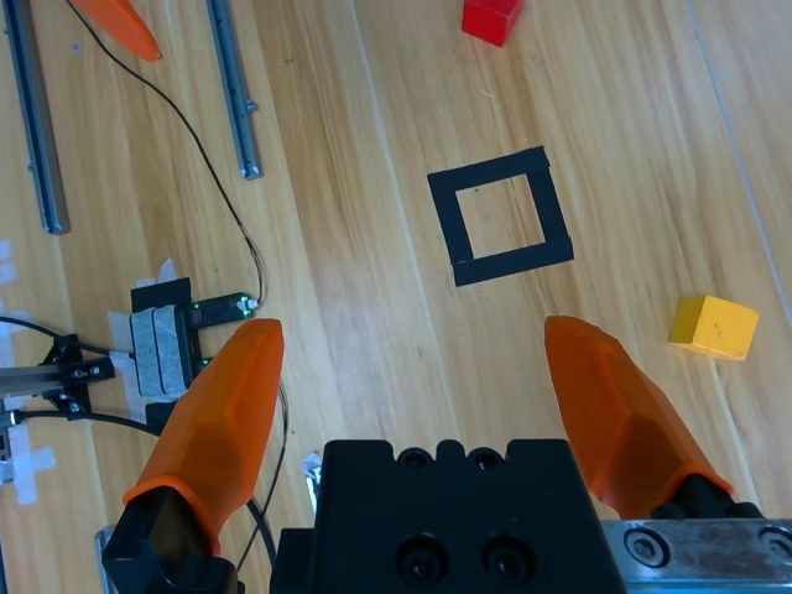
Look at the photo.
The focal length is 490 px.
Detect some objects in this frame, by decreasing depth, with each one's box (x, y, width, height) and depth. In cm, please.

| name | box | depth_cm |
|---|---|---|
| metal rail | [2, 0, 69, 235] | 43.7 |
| metal rail | [207, 0, 55, 179] | 42.6 |
| black tape square | [428, 147, 146, 140] | 41.7 |
| black electronic device | [130, 278, 127, 122] | 40.9 |
| yellow cube | [671, 296, 88, 64] | 35.8 |

